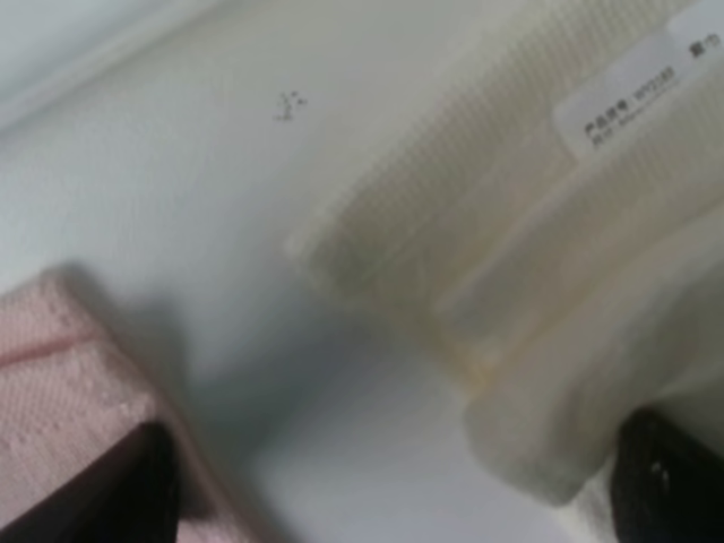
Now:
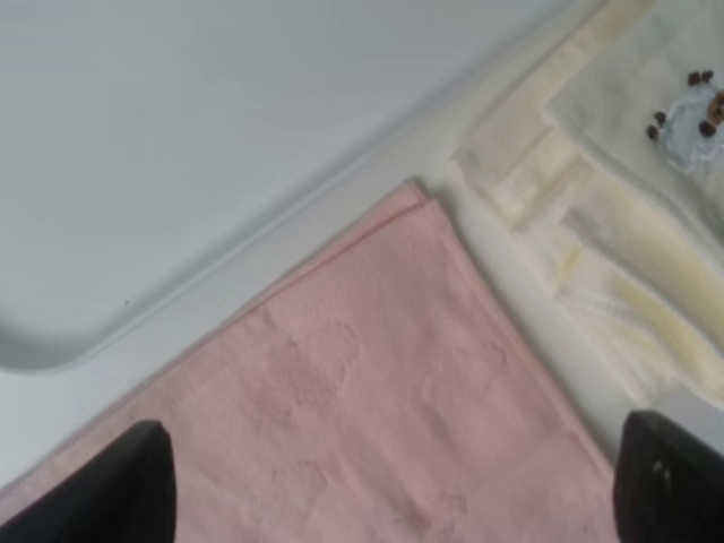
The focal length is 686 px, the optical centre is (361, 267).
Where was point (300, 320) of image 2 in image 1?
out of view
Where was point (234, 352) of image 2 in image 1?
out of view
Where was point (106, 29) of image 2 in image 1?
out of view
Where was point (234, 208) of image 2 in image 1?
out of view
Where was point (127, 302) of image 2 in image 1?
out of view
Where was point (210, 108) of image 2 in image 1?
out of view
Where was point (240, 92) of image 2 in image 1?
out of view
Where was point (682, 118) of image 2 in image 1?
out of view
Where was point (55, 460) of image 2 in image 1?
out of view
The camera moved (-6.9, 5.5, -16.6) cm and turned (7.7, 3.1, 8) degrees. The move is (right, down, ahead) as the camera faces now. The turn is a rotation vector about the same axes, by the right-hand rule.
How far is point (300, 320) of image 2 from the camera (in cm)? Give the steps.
Match in image 1: out of view, so can't triangulate
Depth ≈ 26.8 cm
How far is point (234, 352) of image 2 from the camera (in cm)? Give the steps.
Match in image 1: out of view, so can't triangulate
Depth ≈ 26.8 cm
